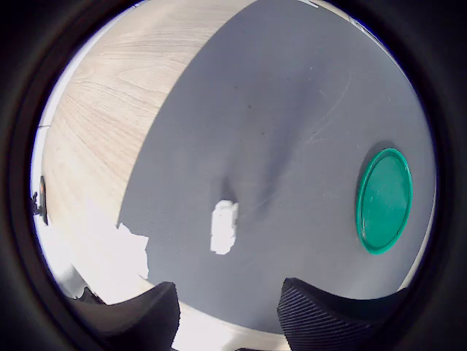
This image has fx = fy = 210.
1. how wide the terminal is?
16 millimeters
